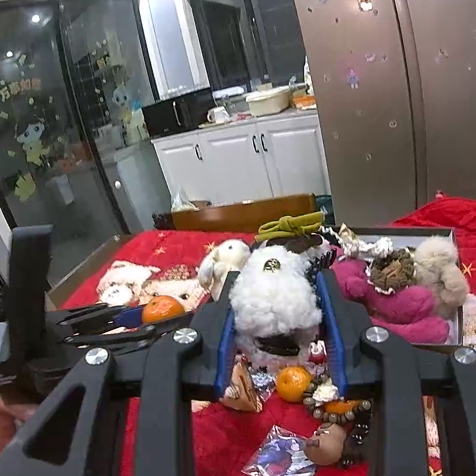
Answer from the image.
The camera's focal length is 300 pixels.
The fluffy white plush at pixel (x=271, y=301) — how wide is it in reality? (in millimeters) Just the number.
28
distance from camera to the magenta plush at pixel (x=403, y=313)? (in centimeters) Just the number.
28.4
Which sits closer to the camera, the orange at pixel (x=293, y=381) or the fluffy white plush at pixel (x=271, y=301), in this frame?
fluffy white plush
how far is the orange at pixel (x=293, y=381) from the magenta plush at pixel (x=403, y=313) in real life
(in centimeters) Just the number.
13.5
